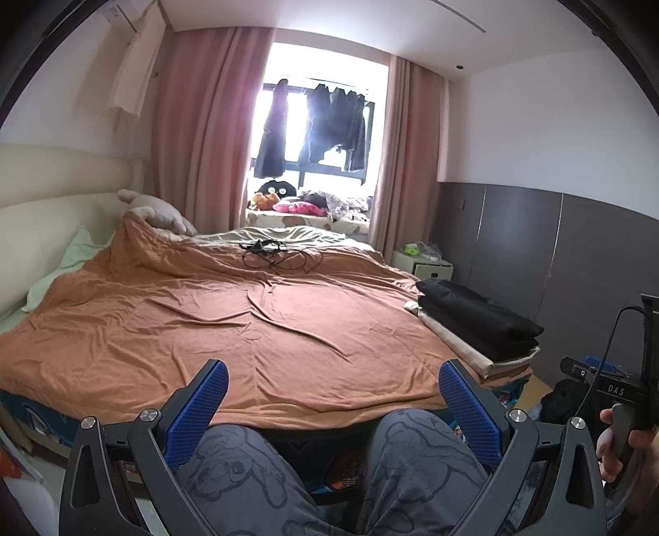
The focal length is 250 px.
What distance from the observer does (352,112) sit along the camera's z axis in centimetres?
207.2

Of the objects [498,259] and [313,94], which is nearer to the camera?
[498,259]

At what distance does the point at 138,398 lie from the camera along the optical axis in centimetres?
32.6

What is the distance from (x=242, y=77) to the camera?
1.393 m

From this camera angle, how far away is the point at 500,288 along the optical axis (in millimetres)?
1545

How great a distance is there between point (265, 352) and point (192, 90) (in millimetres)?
2112

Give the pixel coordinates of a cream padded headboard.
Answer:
[62, 182]

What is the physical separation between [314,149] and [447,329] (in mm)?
2132

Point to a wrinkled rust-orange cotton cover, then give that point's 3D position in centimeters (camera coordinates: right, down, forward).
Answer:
(231, 313), at (-30.4, 8.5, 72.9)

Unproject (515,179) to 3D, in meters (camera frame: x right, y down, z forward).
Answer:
(1.350, -0.775, 1.355)

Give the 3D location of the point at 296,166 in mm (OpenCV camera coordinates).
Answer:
(-390, -1368, 2637)

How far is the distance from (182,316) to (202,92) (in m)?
1.870

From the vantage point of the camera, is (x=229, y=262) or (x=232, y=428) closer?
(x=232, y=428)

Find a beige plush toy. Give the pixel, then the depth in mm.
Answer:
(161, 210), 1159 mm

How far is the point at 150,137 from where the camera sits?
1399mm

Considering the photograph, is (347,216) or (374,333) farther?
(347,216)

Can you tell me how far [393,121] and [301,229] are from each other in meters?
1.275

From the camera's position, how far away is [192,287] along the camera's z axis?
0.891 m

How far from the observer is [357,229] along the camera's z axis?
2.231m

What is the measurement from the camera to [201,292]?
87.1 centimetres
